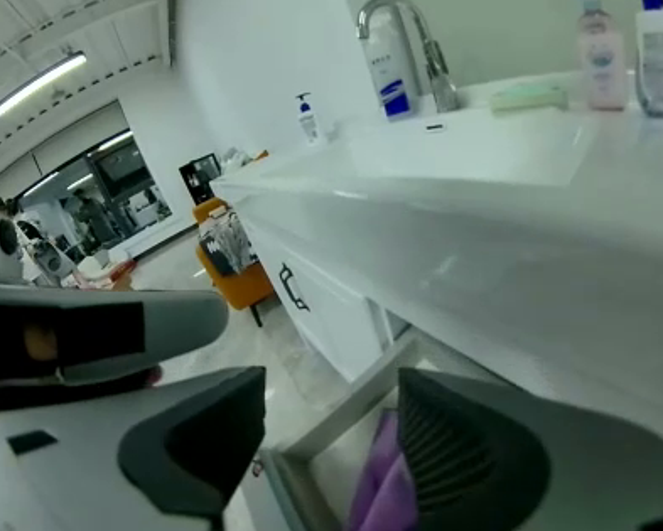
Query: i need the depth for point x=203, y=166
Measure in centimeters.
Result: In camera coordinates, point x=203, y=166 has a depth of 333.9 cm.
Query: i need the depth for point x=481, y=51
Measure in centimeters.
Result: In camera coordinates, point x=481, y=51 has a depth of 46.7 cm.
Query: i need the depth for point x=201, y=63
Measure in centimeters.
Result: In camera coordinates, point x=201, y=63 has a depth of 175.3 cm.
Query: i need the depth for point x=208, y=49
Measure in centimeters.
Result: In camera coordinates, point x=208, y=49 has a depth of 147.5 cm.
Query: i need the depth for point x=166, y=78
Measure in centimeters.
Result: In camera coordinates, point x=166, y=78 has a depth of 289.2 cm.
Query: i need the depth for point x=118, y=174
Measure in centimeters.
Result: In camera coordinates, point x=118, y=174 has a depth of 321.3 cm.
